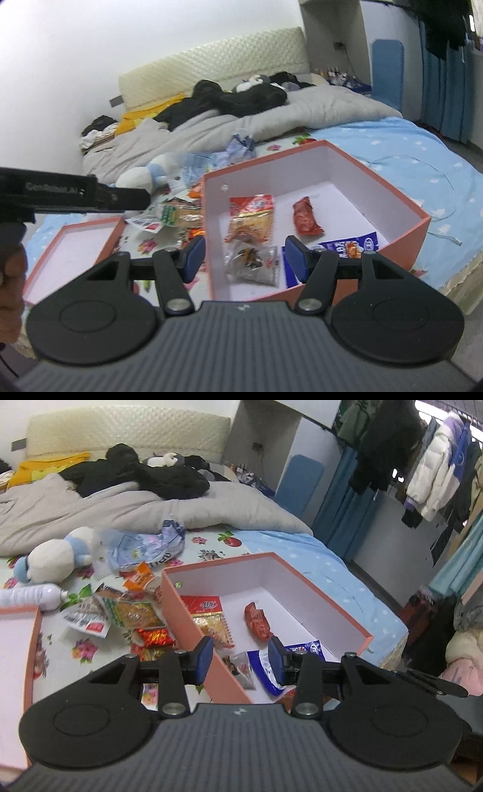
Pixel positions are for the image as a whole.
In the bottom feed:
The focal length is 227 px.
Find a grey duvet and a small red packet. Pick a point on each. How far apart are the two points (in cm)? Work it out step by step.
Grey duvet: pixel (90, 511), depth ≈ 56.7 cm
Small red packet: pixel (257, 621), depth ≈ 49.5 cm
Offset in the image plane ≈ 60.3 cm
Depth offset = 56.7 − 49.5 = 7.2 cm
Straight-line distance = √(offset in the image plane² + depth offset²) = √(60.3² + 7.2²) = 60.7 cm
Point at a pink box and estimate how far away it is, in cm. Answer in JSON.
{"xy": [185, 612], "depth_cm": 35.9}
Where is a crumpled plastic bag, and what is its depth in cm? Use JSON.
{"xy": [145, 544], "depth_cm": 61.3}
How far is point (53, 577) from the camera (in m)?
0.39
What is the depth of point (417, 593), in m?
1.38
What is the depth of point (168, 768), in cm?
3.6
